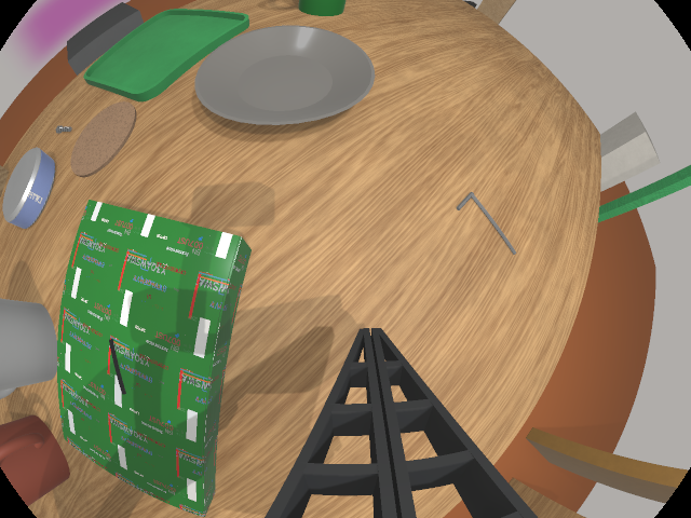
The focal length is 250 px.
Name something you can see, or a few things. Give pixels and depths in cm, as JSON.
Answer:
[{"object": "coaster", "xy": [103, 138], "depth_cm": 14.0}, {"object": "plate", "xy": [284, 76], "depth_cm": 18.4}, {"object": "tray", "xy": [163, 51], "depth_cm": 17.0}, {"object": "hex key", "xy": [488, 216], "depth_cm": 19.3}, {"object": "book", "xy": [158, 345], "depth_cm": 10.4}]

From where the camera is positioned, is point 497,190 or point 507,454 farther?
point 507,454

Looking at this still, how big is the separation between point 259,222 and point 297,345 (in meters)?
0.08

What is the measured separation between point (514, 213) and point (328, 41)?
0.832 ft

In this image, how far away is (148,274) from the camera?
0.11 meters

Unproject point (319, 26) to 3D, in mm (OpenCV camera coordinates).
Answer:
(-33, -290, 216)

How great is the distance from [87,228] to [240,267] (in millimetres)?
120

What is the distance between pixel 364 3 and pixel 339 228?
1.307 ft

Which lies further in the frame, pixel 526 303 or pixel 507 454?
pixel 507 454

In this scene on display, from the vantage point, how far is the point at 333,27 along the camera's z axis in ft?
0.72

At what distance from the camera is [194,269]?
0.12 meters

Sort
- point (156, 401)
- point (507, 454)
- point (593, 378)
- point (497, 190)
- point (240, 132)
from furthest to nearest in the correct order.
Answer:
1. point (593, 378)
2. point (507, 454)
3. point (497, 190)
4. point (240, 132)
5. point (156, 401)

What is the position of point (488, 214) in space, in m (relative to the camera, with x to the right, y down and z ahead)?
(0.125, -0.039, 0.193)

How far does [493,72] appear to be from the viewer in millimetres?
266

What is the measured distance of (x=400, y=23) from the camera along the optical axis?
0.820 feet

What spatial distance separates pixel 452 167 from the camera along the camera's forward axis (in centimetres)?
19.9

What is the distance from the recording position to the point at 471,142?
212 millimetres

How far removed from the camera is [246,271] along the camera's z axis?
0.15 meters
